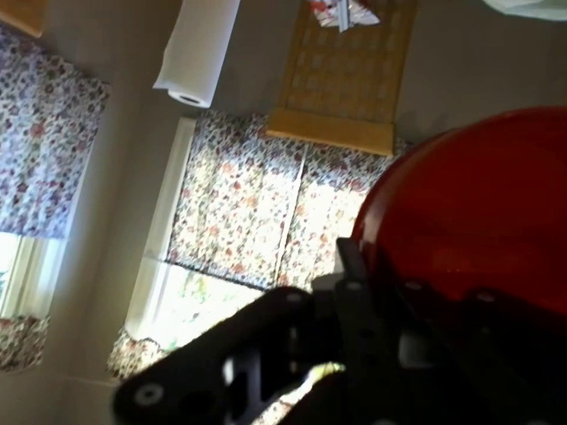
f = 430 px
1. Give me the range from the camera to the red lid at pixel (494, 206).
approximately 18.9 cm
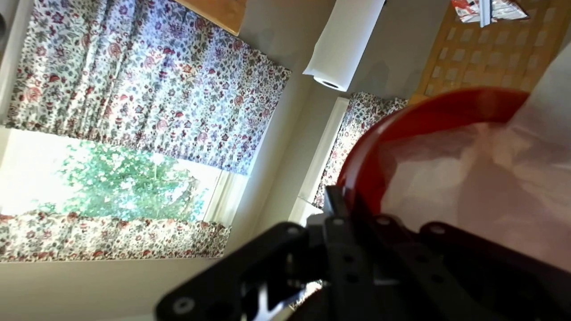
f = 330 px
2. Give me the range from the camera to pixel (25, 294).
approximately 162.8 cm
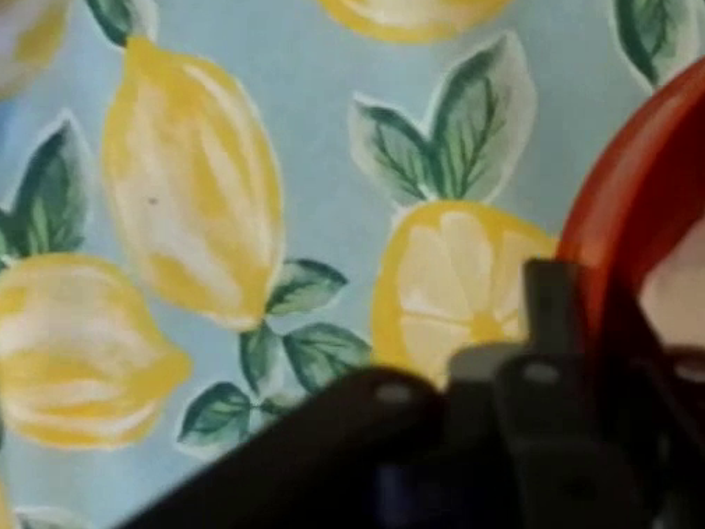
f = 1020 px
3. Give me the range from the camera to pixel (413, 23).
approximately 28.3 cm
